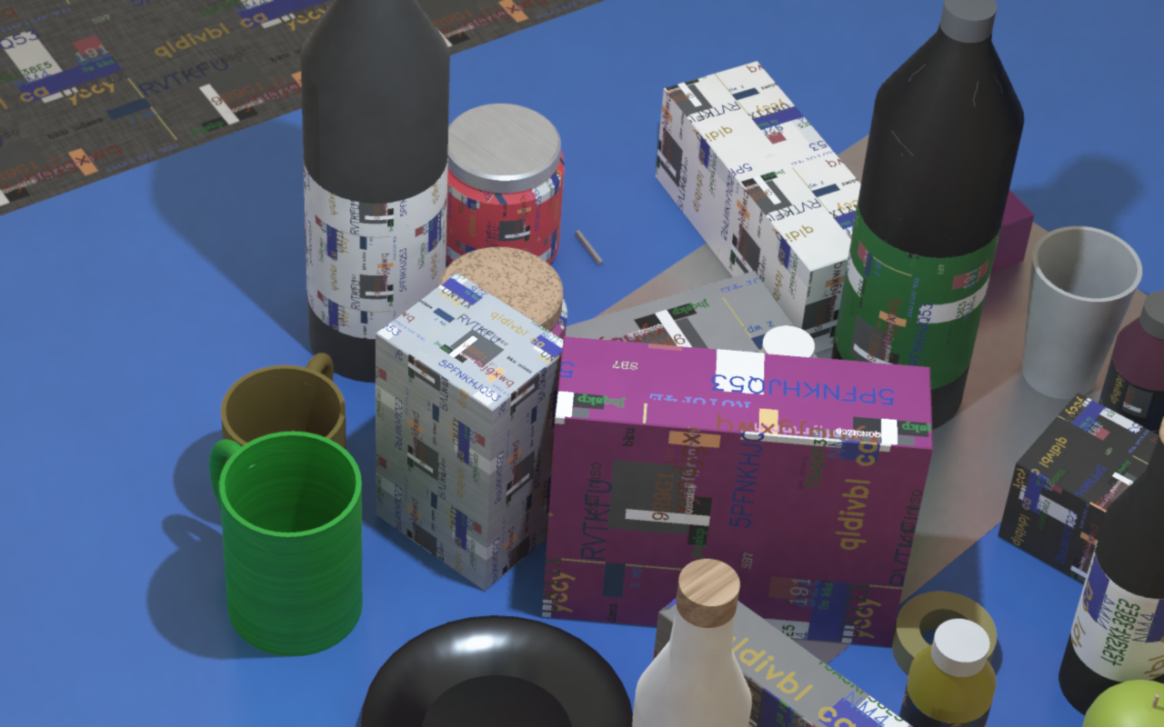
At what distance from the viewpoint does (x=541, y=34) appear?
195.9 centimetres

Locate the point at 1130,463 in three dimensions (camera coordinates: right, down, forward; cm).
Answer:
(32.9, 6.0, 159.3)

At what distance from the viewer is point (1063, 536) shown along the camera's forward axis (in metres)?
1.600

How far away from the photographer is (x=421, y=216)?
1.614 meters

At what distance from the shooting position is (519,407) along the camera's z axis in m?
1.498

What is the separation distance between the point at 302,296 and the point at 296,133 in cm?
16.5

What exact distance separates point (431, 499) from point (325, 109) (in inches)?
9.35

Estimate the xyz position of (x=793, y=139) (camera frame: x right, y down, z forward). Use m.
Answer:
(0.141, -0.149, 1.765)

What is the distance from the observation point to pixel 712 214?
178.6cm

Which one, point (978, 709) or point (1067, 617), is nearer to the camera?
point (978, 709)

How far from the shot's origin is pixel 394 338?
4.947 feet

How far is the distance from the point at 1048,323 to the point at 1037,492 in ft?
0.442

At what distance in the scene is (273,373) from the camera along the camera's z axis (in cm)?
160.1

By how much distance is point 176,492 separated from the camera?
1.628m

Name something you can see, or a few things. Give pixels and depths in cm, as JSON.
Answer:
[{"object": "box", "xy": [736, 483], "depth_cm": 147.8}]

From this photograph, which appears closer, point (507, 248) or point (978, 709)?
point (978, 709)

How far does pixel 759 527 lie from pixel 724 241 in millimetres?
329

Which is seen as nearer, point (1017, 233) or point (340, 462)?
point (340, 462)
